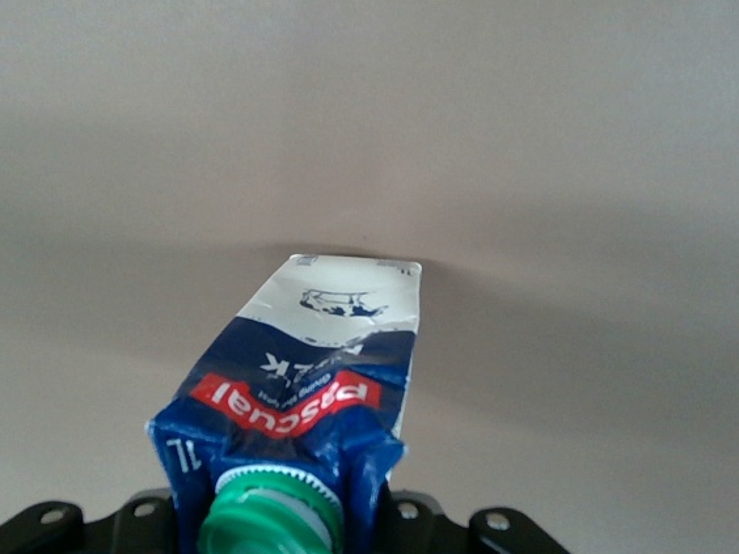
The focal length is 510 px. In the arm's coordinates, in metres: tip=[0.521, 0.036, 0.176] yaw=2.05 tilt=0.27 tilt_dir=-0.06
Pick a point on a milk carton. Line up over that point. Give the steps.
Milk carton: pixel (302, 401)
Going straight down, the gripper lands at: (349, 283)
Offset right in the picture ≈ 0.006 m (measured in the arm's xy plane; from this camera angle, the point appears left of the landing spot)
Offset up in the picture ≈ 0.041 m (measured in the arm's xy plane; from this camera angle, the point appears below the landing spot)
Picture right, in the arm's axes = (cos(yaw), sin(yaw)) = (cos(2.05), sin(2.05)) = (-0.461, 0.887)
Picture up, in the arm's axes = (-sin(yaw), cos(yaw)) = (-0.887, -0.461)
Move = offset right × picture right + offset up × picture up = 0.006 × (-0.461, 0.887) + 0.041 × (-0.887, -0.461) = (-0.039, -0.014) m
New position = tip + move = (0.521, 0.036) + (-0.039, -0.014) = (0.482, 0.022) m
Distance to move = √((-0.039)² + (-0.014)²) = 0.041 m
Lined up before moving (within 0.02 m)? 0.041 ≥ 0.02, so no
